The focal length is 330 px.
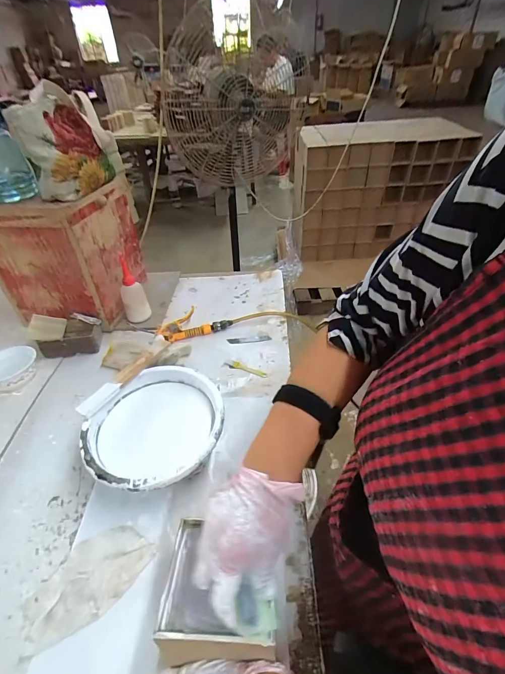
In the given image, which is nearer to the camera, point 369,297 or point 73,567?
point 369,297

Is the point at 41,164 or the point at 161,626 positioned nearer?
the point at 161,626

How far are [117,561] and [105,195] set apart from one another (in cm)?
73.0

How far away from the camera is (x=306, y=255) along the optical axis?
2151 millimetres

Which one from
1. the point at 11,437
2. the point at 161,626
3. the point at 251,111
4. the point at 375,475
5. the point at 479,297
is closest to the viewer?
the point at 479,297

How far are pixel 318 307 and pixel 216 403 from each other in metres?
1.38

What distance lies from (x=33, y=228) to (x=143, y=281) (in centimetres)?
34.0

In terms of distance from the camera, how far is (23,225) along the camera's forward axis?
2.231 ft

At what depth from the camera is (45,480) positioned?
0.55 m

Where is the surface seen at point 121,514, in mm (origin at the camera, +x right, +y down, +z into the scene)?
(-197, 267, 495)

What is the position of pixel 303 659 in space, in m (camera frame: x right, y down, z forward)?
(0.058, 0.371, 0.380)

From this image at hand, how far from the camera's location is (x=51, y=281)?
766mm

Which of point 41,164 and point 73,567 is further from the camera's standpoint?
point 41,164

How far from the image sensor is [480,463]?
0.19 metres

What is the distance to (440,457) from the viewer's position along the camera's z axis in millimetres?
205

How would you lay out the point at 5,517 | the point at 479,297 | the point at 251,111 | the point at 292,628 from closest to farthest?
the point at 479,297 < the point at 292,628 < the point at 5,517 < the point at 251,111

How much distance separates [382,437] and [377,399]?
0.03m

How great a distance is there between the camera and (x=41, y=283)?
0.77m

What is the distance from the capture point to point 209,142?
3.890ft

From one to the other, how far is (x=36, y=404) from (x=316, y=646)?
63.0 cm

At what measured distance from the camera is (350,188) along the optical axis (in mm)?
1815

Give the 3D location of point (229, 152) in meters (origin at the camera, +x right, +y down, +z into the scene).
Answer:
(-0.091, -0.717, 1.298)

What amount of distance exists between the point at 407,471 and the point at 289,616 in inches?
12.69
